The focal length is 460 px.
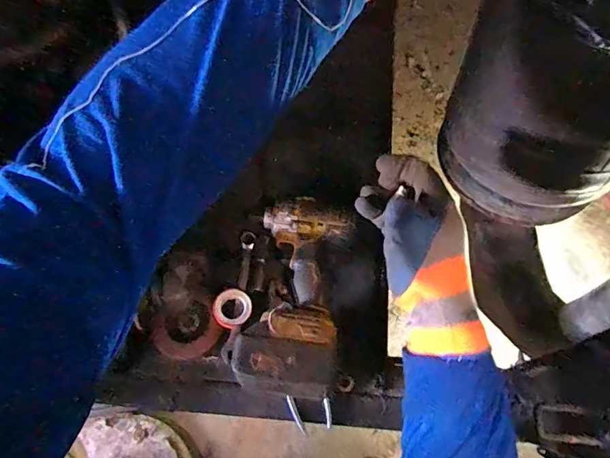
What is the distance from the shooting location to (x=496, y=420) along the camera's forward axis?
1.141ft

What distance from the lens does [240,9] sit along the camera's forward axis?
0.23 metres

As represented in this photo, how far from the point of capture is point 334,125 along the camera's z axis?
655mm

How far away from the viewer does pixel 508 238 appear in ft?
2.12

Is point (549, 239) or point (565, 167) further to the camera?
point (549, 239)

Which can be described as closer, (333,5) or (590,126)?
(333,5)

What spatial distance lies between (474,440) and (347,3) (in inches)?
12.69

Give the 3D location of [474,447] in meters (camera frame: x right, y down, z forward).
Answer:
(0.130, 0.167, 0.349)

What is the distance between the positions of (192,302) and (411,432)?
0.31 m

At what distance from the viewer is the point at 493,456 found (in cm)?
34.2

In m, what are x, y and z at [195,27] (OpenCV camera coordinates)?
(-0.057, -0.105, 0.237)

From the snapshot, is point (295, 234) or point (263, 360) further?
point (295, 234)

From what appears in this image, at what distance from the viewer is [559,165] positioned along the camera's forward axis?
1.569 feet

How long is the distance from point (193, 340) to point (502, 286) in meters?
0.43

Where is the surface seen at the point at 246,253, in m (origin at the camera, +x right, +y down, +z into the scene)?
(-0.079, 0.033, 0.614)

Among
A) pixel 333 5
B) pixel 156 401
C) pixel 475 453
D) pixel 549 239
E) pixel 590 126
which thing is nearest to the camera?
pixel 333 5

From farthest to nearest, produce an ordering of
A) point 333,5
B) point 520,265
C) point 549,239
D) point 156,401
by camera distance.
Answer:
point 549,239 > point 520,265 > point 156,401 > point 333,5

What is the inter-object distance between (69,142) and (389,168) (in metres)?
0.28

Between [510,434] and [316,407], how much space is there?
0.24 metres

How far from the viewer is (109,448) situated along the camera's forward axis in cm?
81.1

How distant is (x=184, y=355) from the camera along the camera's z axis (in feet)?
1.85

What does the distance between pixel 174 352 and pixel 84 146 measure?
15.28 inches

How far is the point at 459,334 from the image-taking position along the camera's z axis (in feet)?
1.14
